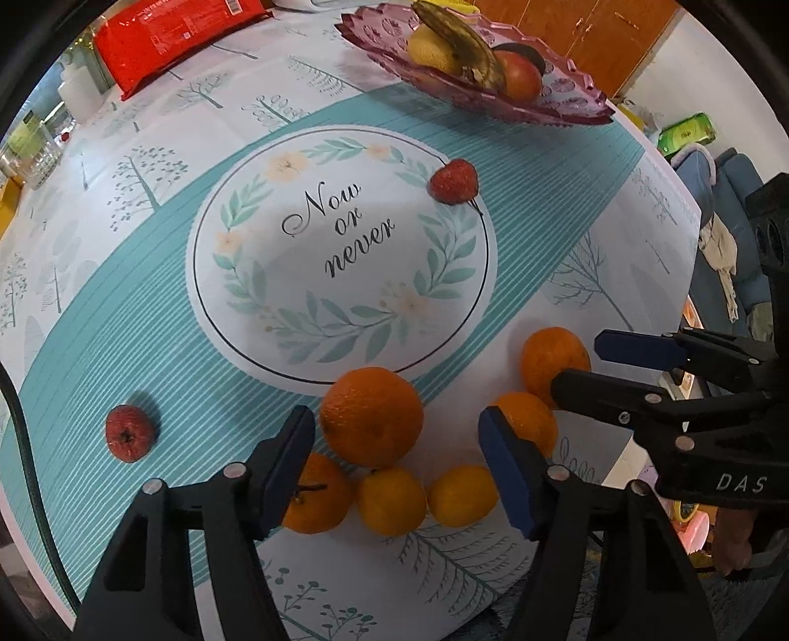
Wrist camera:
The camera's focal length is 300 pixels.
The big orange located at (371, 412) and the small red fruit located at (456, 183) differ in depth, and the closer of them is the big orange.
The distance from the camera to the yellow fruit located at (464, 495) is 0.122 m.
The real-world width of the big orange located at (371, 412) is close to 0.041 m.
